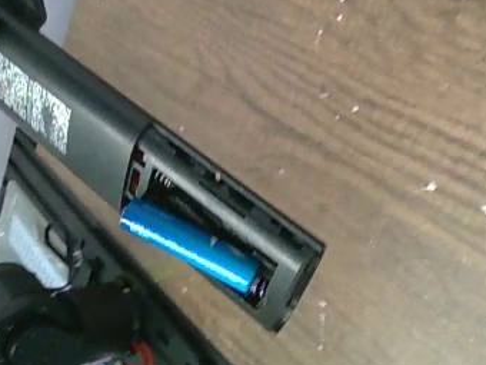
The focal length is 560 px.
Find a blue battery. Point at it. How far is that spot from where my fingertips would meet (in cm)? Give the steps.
Where the fingertips would meet: at (250, 323), depth: about 9.5 cm
Blue battery: at (230, 265), depth: about 15.3 cm
Ahead = object depth - fingertip depth = 15.3 - 9.5 = 5.8 cm
Right of the fingertips: about -0.5 cm
Down from the fingertips: about 0.5 cm
Total distance = sqrt(ahead^2 + right^2 + down^2) = sqrt(5.8^2 + (-0.5)^2 + 0.5^2) = 5.8 cm
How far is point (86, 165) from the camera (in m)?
0.173
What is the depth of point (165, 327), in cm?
45.9
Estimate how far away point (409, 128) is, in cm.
32.8
